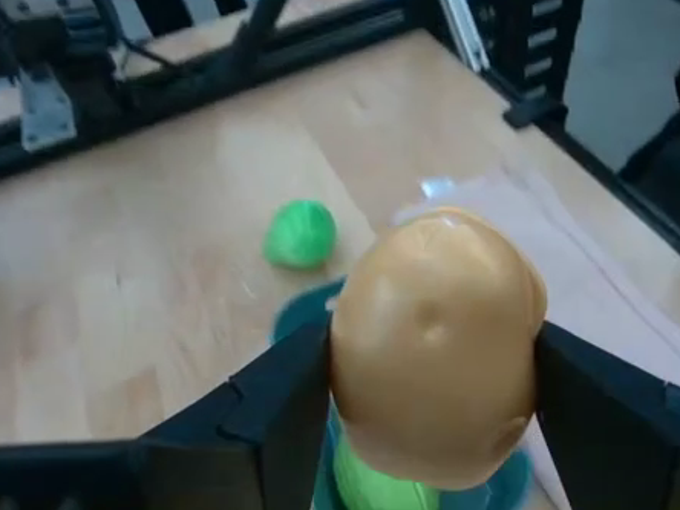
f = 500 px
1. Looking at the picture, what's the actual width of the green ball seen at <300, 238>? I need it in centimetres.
About 5.2 centimeters.
